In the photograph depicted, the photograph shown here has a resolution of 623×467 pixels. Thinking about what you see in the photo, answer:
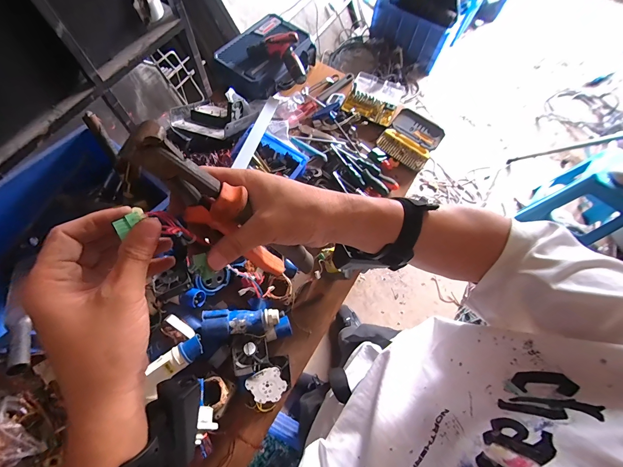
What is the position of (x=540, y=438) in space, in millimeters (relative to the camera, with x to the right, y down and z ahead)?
(163, 146, 206)

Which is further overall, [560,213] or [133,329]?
[560,213]

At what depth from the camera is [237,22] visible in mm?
1578

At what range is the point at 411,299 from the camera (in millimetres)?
1534

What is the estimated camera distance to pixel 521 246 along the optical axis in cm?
30.6

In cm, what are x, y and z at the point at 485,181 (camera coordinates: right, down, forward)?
(119.5, -35.6, 198.1)

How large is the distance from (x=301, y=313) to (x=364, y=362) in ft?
0.975

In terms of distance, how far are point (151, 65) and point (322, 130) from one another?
2.692ft

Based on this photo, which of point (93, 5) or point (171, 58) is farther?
point (171, 58)

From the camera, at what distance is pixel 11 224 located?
78.0 centimetres

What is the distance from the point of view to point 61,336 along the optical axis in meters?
0.169

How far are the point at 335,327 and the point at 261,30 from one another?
131.8 cm

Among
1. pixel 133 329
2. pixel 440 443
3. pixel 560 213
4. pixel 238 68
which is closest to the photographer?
pixel 133 329

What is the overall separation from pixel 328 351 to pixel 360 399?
40.90 inches

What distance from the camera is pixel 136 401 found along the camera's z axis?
0.634ft

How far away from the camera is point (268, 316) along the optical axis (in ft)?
2.407

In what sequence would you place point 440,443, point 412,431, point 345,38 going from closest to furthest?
1. point 440,443
2. point 412,431
3. point 345,38

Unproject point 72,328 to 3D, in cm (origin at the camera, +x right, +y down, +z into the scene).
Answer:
(-14.1, 5.6, 17.0)

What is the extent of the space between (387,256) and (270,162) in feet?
2.276

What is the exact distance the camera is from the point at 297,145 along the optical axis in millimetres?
1003

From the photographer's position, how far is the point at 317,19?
6.830ft

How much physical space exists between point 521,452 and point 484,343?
0.133m

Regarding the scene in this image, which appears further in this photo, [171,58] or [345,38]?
[345,38]
